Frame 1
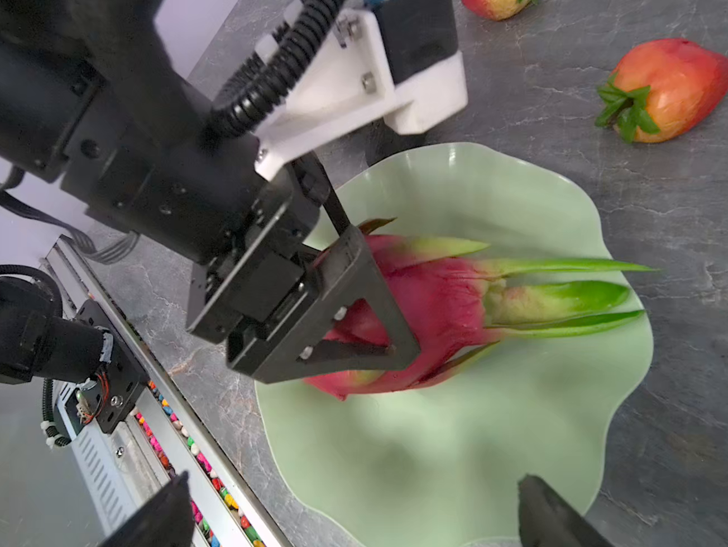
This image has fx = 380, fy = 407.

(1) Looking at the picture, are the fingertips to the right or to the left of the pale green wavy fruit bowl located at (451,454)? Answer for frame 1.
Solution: left
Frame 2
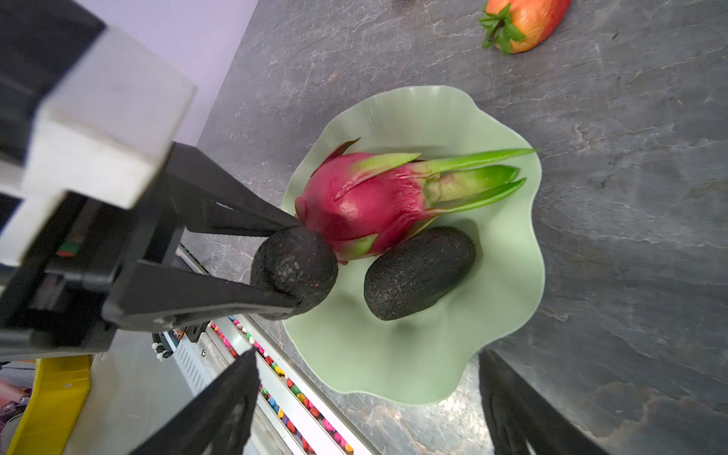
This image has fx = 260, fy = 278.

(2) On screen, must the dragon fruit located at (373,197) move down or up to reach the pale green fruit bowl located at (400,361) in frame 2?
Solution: down
